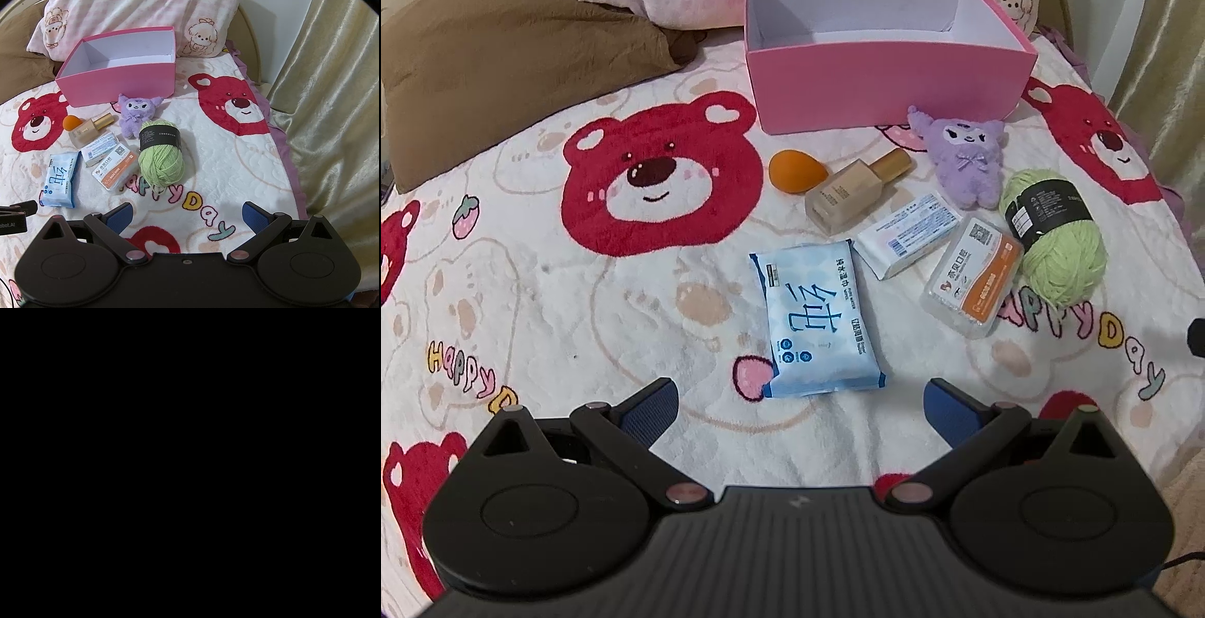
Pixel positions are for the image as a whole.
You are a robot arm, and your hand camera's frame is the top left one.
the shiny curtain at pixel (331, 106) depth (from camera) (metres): 0.43
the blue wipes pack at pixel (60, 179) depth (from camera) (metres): 0.26
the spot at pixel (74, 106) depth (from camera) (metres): 0.37
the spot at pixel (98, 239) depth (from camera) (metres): 0.07
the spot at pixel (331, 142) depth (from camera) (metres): 0.47
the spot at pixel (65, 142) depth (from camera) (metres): 0.33
